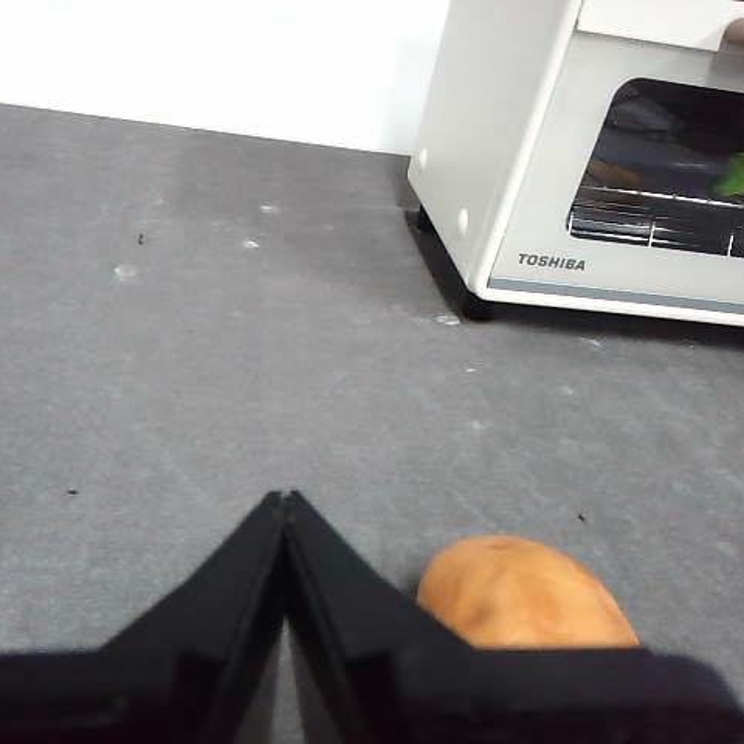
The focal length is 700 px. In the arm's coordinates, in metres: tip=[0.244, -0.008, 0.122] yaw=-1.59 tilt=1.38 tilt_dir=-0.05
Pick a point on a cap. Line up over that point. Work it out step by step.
Cap: at (740, 172)
Where the gripper would land: below the picture
Error right in the picture ≈ 0.249 m
Error up in the picture ≈ 0.298 m
Picture right, in the arm's axes = (cos(yaw), sin(yaw)) = (cos(-1.59), sin(-1.59)) = (-0.019, -1.000)
Picture up, in the arm's axes = (-sin(yaw), cos(yaw)) = (1.000, -0.019)
Move = error right × picture right + error up × picture up = 0.249 × (-0.019, -1.000) + 0.298 × (1.000, -0.019) = (0.293, -0.255) m
Target = tip + move = (0.244, -0.008) + (0.293, -0.255) = (0.537, -0.263) m
Distance to move = √(0.293² + (-0.255)²) = 0.388 m
Already lined up (within 0.02 m)? 0.388 ≥ 0.02, so no
